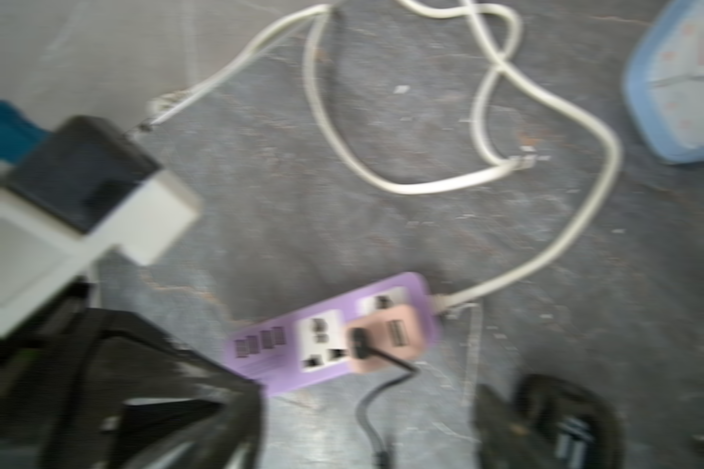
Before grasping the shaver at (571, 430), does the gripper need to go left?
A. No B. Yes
A

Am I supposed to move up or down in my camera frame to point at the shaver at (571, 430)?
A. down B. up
A

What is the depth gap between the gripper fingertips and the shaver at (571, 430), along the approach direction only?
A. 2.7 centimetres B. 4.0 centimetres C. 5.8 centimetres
A

